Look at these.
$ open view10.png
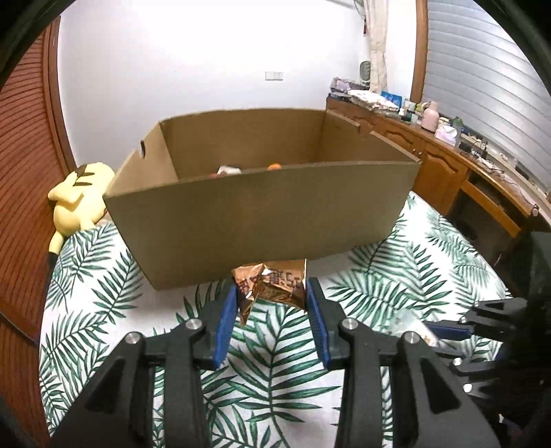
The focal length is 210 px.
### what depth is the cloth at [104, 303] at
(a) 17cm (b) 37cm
(a) 17cm

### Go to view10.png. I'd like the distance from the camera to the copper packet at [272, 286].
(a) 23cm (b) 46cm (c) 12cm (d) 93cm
(c) 12cm

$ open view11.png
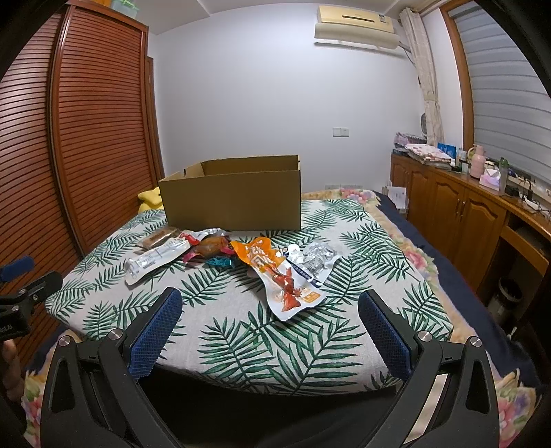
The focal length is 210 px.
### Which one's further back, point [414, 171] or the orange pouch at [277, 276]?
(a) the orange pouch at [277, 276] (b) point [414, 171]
(b) point [414, 171]

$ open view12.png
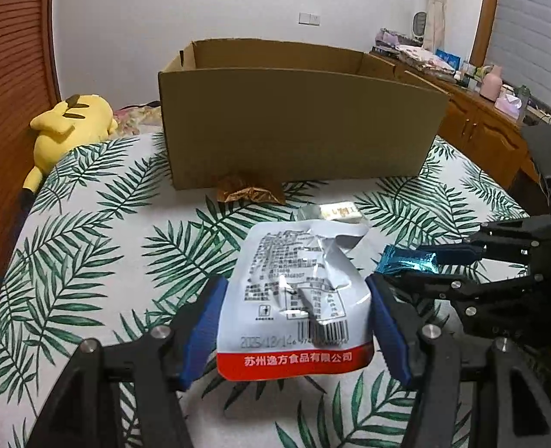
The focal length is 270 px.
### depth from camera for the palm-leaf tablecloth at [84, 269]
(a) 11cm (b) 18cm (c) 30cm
(b) 18cm

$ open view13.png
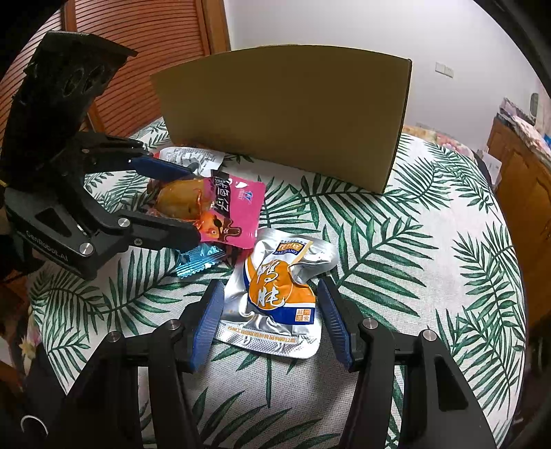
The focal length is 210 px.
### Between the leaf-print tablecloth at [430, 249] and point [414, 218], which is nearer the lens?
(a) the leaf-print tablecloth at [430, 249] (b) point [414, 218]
(a) the leaf-print tablecloth at [430, 249]

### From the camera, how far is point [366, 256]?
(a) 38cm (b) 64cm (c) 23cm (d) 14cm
(d) 14cm

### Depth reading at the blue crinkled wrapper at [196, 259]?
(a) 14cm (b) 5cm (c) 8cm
(a) 14cm

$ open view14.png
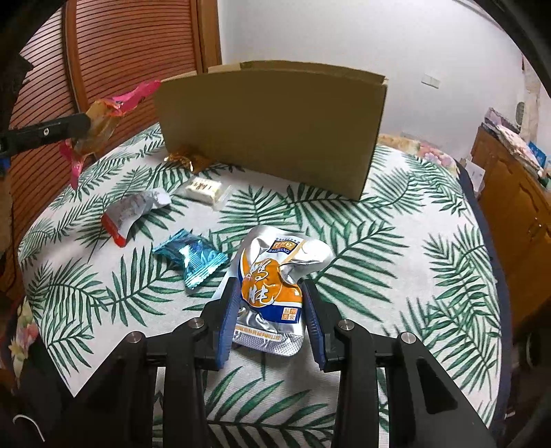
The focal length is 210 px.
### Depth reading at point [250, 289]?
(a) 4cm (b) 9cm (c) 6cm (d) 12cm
(d) 12cm

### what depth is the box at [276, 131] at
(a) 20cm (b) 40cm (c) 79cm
(a) 20cm

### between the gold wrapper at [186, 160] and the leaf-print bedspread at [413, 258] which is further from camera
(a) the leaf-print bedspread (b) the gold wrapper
(b) the gold wrapper

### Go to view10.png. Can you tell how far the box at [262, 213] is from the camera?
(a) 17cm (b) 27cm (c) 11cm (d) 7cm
(a) 17cm

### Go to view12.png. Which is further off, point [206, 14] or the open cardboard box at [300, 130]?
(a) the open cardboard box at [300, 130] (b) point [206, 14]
(b) point [206, 14]

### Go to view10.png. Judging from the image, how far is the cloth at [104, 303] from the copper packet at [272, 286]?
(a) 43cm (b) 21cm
(b) 21cm

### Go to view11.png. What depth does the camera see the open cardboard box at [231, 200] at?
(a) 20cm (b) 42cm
(b) 42cm

